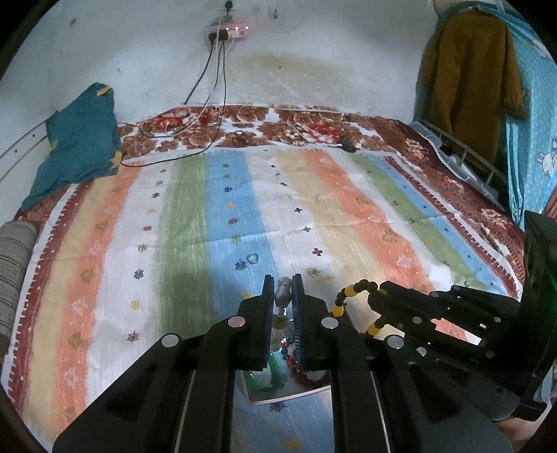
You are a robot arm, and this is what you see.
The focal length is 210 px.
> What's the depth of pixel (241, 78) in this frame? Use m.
roughly 0.767 m
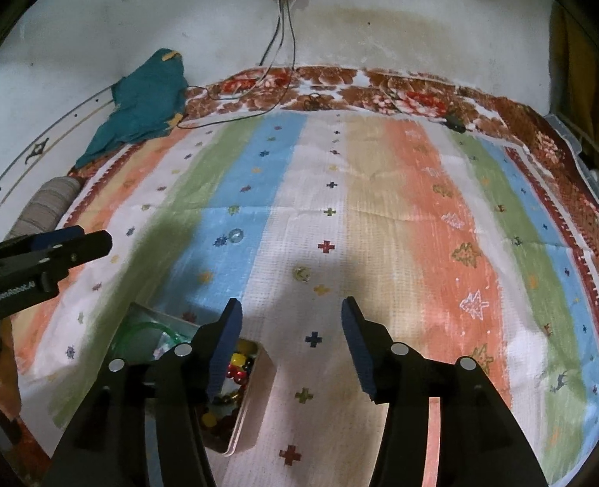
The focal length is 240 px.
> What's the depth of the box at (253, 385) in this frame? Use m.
roughly 0.142 m
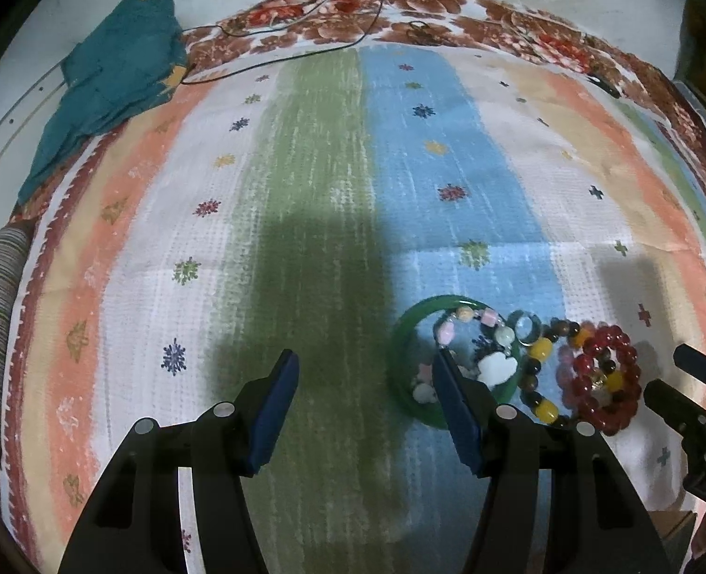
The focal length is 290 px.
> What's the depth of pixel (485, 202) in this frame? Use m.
roughly 0.185 m
